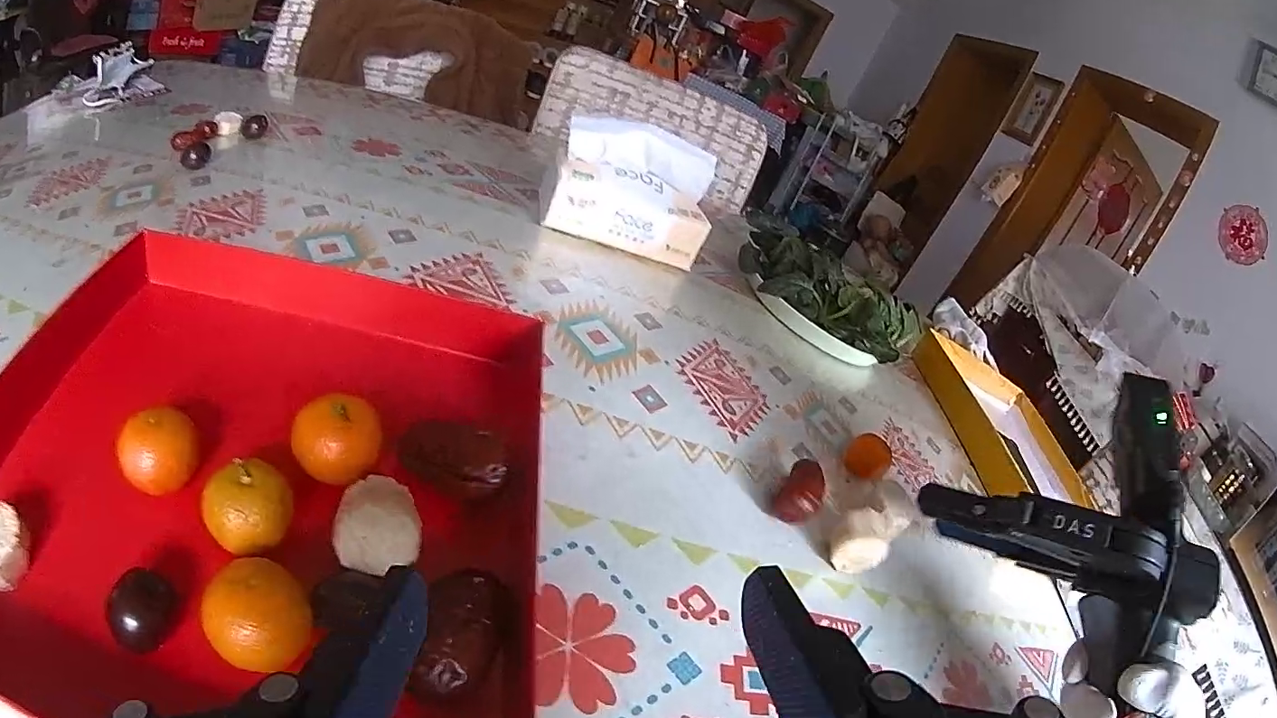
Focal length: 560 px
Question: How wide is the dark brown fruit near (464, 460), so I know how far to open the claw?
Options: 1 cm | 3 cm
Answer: 3 cm

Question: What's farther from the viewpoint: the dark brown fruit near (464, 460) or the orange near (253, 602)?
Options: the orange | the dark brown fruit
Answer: the dark brown fruit

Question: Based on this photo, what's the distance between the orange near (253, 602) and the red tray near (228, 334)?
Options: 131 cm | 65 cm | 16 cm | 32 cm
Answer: 16 cm

